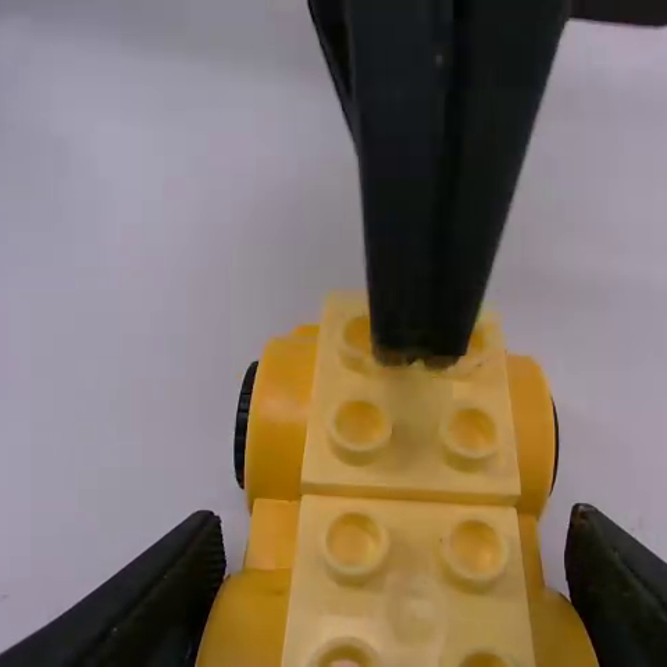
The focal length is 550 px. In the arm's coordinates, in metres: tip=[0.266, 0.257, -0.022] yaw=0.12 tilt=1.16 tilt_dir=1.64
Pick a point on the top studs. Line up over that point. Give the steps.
Top studs: at (360, 427)
Where the gripper would land: (391, 539)
Offset right in the image ≈ -0.007 m
Offset up in the image ≈ 0.008 m
Image right, in the arm's axes = (cos(yaw), sin(yaw)) = (cos(0.12), sin(0.12)) = (0.993, 0.120)
Image up, in the arm's axes = (-sin(yaw), cos(yaw)) = (-0.120, 0.993)
Move = offset right · image right + offset up · image up = -0.007 · (0.993, 0.120) + 0.008 · (-0.120, 0.993) = (-0.008, 0.007) m
Target = tip + move = (0.266, 0.257) + (-0.008, 0.007) = (0.258, 0.264) m
Length of the move = √((-0.008)² + 0.007²) = 0.011 m
Lined up before moving (within 0.02 m)? 0.011 < 0.02, so yes
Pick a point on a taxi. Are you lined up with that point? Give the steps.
Taxi: at (412, 478)
Where the gripper would land: (391, 539)
Offset right in the image ≈ 0.001 m
Offset up in the image ≈ 0.001 m
Image right, in the arm's axes = (cos(yaw), sin(yaw)) = (cos(0.12), sin(0.12)) = (0.993, 0.120)
Image up, in the arm's axes = (-sin(yaw), cos(yaw)) = (-0.120, 0.993)
Move = offset right · image right + offset up · image up = 0.001 · (0.993, 0.120) + 0.001 · (-0.120, 0.993) = (0.001, 0.001) m
Target = tip + move = (0.266, 0.257) + (0.001, 0.001) = (0.267, 0.258) m
Length of the move = √(0.001² + 0.001²) = 0.001 m
Lined up (within 0.02 m)? 0.001 < 0.02, so yes
